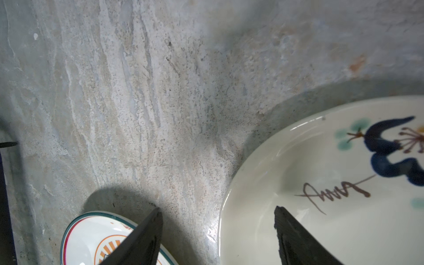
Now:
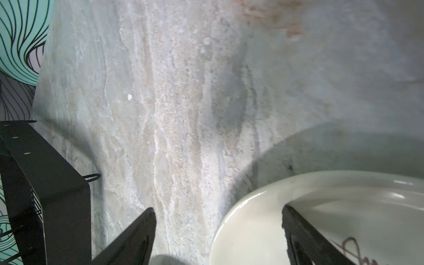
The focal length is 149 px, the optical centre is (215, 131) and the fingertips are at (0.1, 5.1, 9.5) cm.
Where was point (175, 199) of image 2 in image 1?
[94, 123]
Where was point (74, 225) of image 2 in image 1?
out of view
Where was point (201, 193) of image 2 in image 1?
[114, 103]
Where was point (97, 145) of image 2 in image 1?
[8, 108]
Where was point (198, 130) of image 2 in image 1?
[102, 43]
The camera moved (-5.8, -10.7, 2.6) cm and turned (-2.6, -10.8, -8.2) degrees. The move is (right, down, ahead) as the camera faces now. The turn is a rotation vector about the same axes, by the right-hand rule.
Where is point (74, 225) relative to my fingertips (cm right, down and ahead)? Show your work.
In image 1: out of view, so can't triangulate
Depth ≈ 22.5 cm
Right of the camera ≈ -21.4 cm
Down from the camera ≈ 13.3 cm
From the fingertips = (right, down, depth) − fingertips = (-21.4, 13.3, 22.5) − (0.1, 5.1, 9.5) = (-21.5, 8.2, 13.0) cm
Between the fingers? no
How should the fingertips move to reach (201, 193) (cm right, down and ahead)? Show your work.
In image 1: (114, 103)
Lens distortion: small
Without the rotation = (114, 103) rotated by (2.6, 10.8, 8.2) degrees = (155, 88)
Shift in y = 88 − 193 = -105 px
Pixels from centre = 88 − 131 = -43 px
Depth = (focal length × move down − pixels from centre × move ahead) ÷ shift = (149 × (-10.7) − (-43) × 2.6) ÷ (-105) = (-1594.3 − (-111.8)) ÷ (-105) = -1482.5 ÷ (-105) = 14.1 cm
Right of the camera ≈ -1.4 cm
Down from the camera ≈ 5.5 cm
From the fingertips = (right, down, depth) − fingertips = (-1.4, 5.5, 14.1) − (0.1, 5.1, 9.5) = (-1.5, 0.4, 4.6) cm
Between the fingers? no
